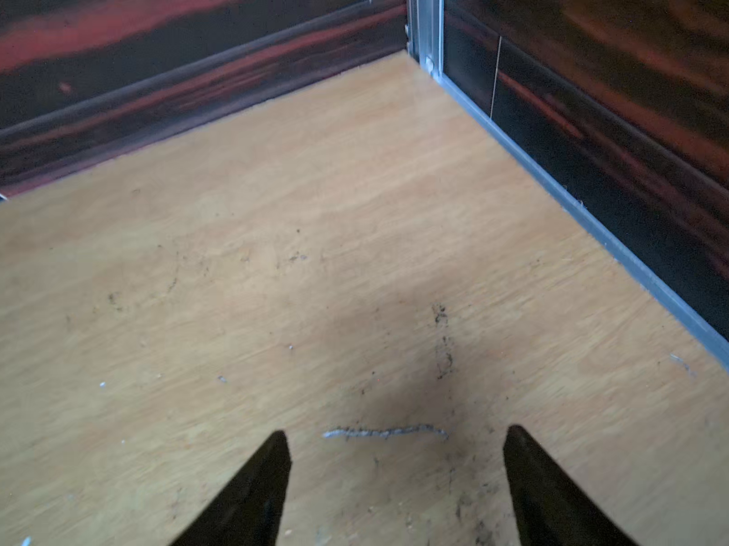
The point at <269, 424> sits 7 inches from the camera.
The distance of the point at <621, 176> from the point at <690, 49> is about 3 inches.
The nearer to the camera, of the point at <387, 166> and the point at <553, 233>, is the point at <553, 233>.
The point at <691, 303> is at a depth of 8 inches.
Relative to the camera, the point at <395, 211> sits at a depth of 10 inches.
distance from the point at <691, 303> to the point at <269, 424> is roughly 11 inches
